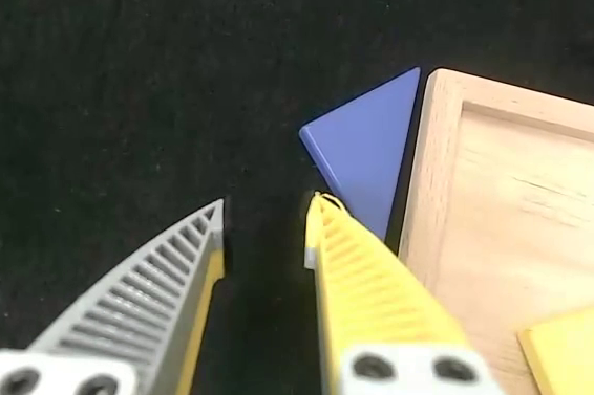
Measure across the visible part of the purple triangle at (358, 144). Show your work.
Actual size ≈ 3.5 cm
Endpoints: (299, 131), (403, 154)
Size in the image = √((403 − 299)² + (154 − 131)²) = 107 px
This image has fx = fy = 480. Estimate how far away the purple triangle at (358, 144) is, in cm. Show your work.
Depth = focal length × actual size / size in the image = 480 × 3.5 / 107 = 15.7 cm
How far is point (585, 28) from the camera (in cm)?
18.0
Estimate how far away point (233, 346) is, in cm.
14.3
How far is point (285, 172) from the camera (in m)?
0.157
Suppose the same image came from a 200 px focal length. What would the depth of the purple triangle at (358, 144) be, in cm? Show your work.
Depth = focal length × actual size / size in the image = 200 × 3.5 / 107 = 6.5 cm
